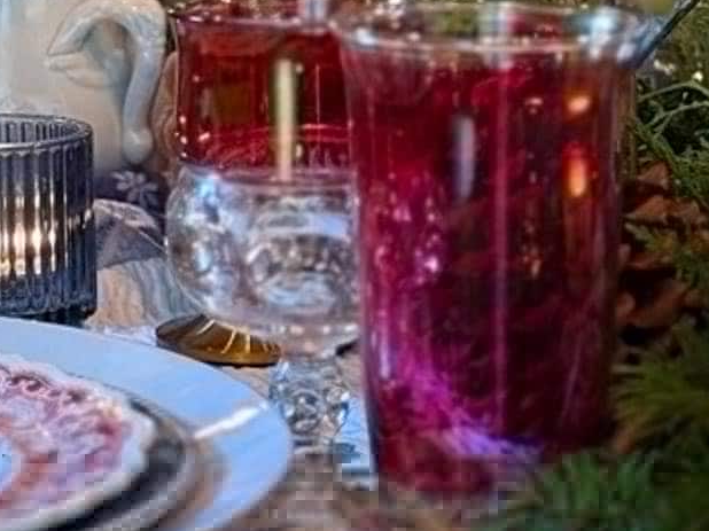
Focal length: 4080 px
Measured point to point, the red glass votive holder at <485, 234> and point <239, 23> are 118 millimeters apart.
The camera is separated from the red glass votive holder at <485, 234> by 1066 millimeters.
In this image, the depth of point <230, 94> is roughly 1151 millimeters.
The camera is separated from point <286, 284> by 1135 millimeters.
